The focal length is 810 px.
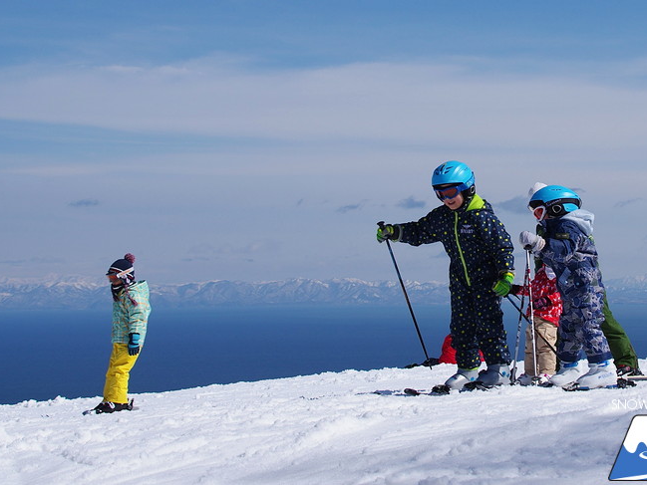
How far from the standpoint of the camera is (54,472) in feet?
16.4

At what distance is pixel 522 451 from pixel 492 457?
0.17 meters

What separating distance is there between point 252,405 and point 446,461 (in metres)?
3.29

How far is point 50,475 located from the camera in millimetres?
4925

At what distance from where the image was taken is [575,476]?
3.73m

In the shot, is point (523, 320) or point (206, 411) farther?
point (523, 320)

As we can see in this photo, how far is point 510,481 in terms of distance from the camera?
3749 mm

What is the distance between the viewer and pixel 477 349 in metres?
7.39

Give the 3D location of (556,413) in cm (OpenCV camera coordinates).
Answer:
(153, 113, 528)

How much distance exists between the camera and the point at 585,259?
7054 mm

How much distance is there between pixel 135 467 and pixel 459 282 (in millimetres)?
3498

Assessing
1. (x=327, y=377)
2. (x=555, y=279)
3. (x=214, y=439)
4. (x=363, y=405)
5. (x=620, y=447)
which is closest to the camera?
(x=620, y=447)

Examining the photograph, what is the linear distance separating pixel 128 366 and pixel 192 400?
985 mm

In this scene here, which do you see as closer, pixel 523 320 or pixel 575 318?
pixel 575 318

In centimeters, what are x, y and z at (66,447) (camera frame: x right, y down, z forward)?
(-176, 140, 556)

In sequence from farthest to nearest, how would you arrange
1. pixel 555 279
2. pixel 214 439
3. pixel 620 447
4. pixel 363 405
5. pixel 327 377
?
pixel 327 377 → pixel 555 279 → pixel 363 405 → pixel 214 439 → pixel 620 447

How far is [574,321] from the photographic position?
712 cm

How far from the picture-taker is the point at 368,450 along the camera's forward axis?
15.4 ft

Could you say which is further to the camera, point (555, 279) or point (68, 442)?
point (555, 279)

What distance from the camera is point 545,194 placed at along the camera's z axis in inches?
283

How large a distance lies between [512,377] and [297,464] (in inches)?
134

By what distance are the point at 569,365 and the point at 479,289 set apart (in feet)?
3.72

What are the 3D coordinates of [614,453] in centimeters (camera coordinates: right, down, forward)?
(144, 105, 397)
